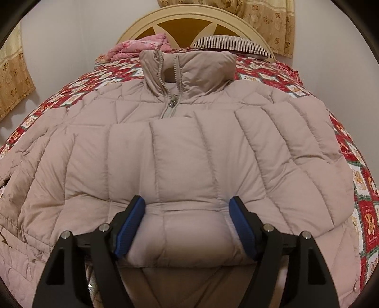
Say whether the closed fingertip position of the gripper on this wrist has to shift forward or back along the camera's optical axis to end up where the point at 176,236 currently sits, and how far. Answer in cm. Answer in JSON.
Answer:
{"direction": "back", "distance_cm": 4.3}

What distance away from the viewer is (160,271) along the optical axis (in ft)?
0.265

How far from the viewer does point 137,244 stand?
78 millimetres

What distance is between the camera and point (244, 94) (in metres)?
0.218

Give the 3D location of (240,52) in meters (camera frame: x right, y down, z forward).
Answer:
(0.445, -0.860, 0.843)

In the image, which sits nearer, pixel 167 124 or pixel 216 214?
pixel 216 214

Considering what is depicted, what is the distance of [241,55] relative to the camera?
856mm

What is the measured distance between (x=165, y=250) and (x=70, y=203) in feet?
0.328

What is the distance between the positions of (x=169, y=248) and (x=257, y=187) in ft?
0.287

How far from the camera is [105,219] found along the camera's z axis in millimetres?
99

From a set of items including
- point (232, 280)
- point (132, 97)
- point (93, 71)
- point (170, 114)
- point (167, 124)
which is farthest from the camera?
point (93, 71)

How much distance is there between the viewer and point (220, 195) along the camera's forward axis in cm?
11.2

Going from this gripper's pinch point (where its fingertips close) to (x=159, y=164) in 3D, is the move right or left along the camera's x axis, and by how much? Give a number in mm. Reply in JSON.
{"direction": "left", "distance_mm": 22}

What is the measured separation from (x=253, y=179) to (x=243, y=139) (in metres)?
0.043

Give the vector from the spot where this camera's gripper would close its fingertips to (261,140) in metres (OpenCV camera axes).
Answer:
(0.079, -0.058, 0.005)

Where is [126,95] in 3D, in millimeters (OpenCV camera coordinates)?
(-109, -125, 238)

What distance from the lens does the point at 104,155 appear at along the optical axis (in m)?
0.123

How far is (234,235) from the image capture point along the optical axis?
86 mm

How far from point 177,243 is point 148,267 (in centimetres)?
2.8

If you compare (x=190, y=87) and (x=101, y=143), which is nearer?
(x=101, y=143)

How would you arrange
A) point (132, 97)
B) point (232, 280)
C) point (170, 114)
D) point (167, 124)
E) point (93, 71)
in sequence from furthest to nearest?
point (93, 71)
point (132, 97)
point (170, 114)
point (167, 124)
point (232, 280)

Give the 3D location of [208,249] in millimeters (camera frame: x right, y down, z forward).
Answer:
(15, 57, 80)

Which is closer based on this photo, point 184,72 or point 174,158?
point 174,158

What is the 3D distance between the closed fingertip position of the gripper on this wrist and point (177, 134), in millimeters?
65

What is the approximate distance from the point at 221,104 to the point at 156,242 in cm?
19.6

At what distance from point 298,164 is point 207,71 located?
19.7 cm

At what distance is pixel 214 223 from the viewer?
0.309 ft
